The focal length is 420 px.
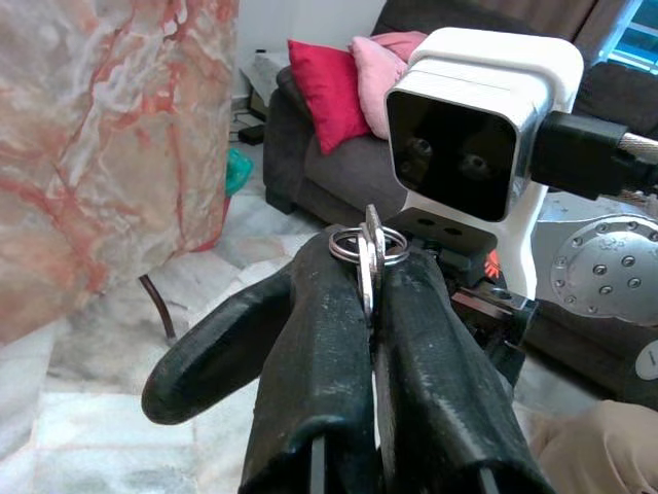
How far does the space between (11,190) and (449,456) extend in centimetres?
75.0

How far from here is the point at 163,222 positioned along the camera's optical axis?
90.5cm

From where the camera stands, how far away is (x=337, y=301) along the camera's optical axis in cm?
7.2

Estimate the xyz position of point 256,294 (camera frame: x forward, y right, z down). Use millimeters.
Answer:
(98, -18, 11)

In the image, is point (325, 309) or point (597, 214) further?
point (597, 214)

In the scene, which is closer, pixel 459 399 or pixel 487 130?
pixel 459 399

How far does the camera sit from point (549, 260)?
0.206 metres

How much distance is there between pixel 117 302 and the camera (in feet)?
3.667

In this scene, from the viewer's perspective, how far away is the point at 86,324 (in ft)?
3.417

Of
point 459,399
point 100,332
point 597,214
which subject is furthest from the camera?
point 100,332

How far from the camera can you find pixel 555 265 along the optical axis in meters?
0.206

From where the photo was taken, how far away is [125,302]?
3.691 ft

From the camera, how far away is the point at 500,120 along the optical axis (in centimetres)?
10.6

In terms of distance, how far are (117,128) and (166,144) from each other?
0.365ft

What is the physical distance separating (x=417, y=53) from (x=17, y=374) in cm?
111.0

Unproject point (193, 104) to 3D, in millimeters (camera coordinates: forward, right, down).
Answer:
(834, -282, -292)

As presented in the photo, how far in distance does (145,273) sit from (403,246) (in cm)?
94.1

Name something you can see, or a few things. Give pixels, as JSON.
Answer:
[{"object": "sofa", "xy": [329, 164]}]
